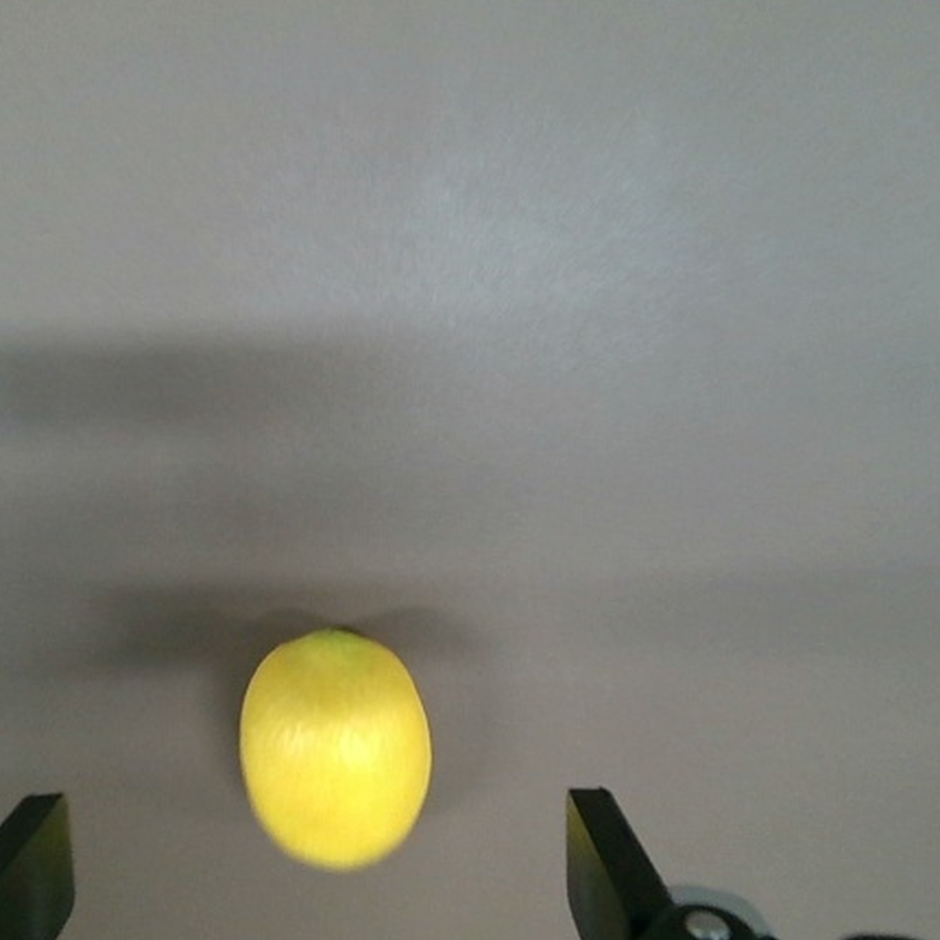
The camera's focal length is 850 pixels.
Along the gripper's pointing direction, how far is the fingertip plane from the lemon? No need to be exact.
It's 10cm.
